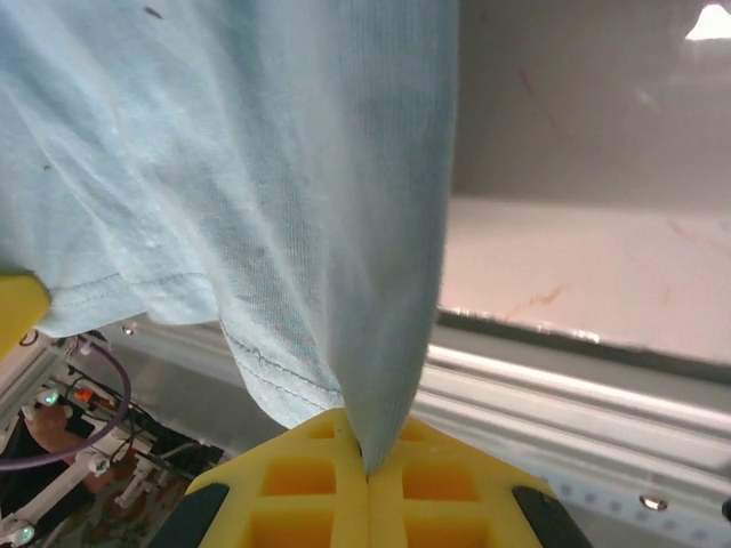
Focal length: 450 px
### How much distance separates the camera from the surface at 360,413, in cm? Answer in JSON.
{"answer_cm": 8.1}

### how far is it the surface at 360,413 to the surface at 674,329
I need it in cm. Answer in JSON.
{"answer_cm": 8.5}

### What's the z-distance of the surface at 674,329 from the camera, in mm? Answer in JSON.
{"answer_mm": 112}

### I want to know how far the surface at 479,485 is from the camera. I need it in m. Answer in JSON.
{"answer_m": 0.064}

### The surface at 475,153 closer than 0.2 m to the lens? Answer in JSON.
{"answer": true}

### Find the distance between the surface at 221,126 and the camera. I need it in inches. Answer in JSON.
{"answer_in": 4.2}

